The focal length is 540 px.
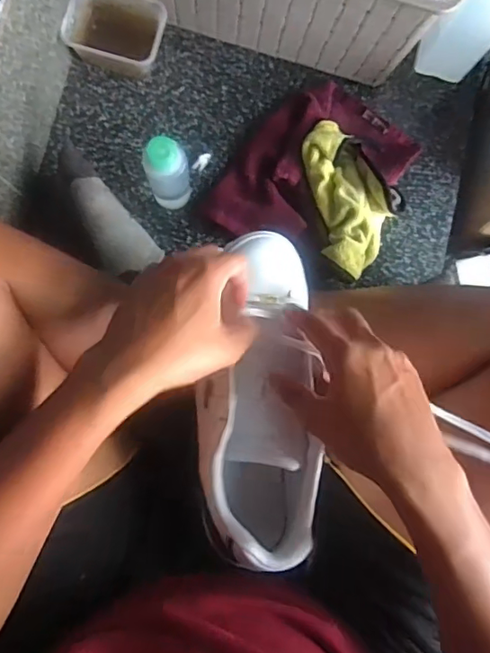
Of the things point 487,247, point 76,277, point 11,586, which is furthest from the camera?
point 487,247

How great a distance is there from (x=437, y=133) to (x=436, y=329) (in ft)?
1.010

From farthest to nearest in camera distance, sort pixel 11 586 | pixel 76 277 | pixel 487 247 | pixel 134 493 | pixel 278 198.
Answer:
pixel 487 247
pixel 278 198
pixel 134 493
pixel 76 277
pixel 11 586

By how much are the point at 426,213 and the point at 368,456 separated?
15.95 inches

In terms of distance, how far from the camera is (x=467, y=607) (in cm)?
35.5

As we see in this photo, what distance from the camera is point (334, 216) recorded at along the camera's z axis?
615 millimetres

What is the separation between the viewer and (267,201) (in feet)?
2.058

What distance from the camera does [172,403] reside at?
1.647 ft

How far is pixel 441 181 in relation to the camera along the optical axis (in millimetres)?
673

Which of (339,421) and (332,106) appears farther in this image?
(332,106)

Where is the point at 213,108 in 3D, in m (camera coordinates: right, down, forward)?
(-0.039, -0.270, 0.650)

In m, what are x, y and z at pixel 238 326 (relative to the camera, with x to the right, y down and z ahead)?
(-0.005, -0.001, 0.400)

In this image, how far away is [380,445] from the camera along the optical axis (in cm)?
36.6

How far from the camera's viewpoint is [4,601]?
352 mm

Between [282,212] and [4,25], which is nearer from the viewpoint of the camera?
[4,25]

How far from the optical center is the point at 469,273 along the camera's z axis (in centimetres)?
74.1

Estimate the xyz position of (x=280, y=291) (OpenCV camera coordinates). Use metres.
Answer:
(0.032, -0.033, 0.484)

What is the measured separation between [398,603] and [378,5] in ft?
1.805

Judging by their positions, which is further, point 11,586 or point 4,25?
point 4,25

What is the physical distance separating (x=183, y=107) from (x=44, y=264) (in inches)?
12.92

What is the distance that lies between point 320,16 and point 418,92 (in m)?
0.193

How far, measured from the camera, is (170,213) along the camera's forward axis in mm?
641

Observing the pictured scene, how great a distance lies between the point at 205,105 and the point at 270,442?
0.423 metres
